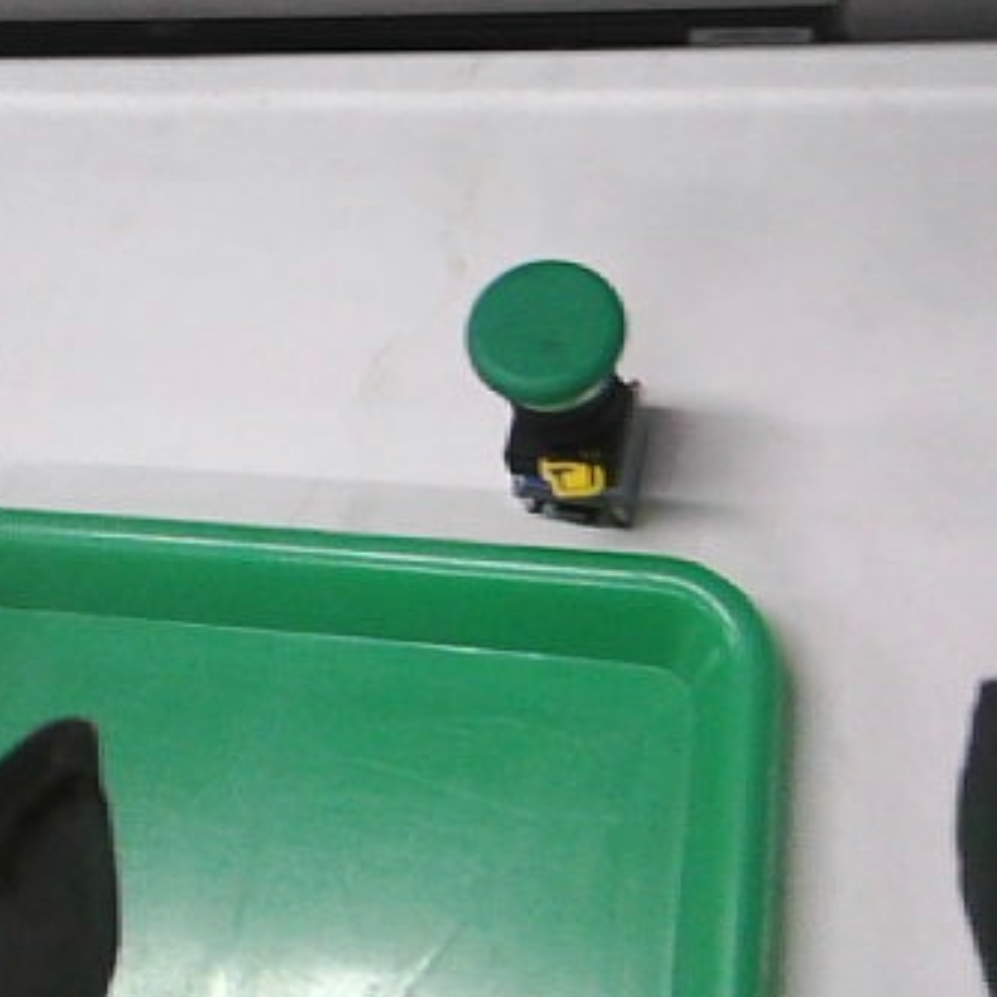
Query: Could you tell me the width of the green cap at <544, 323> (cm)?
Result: 3.7
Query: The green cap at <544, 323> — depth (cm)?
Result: 34.0
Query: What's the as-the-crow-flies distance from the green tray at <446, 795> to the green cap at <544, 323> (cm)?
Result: 12.2
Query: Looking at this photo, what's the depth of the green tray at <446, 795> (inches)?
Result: 14.5
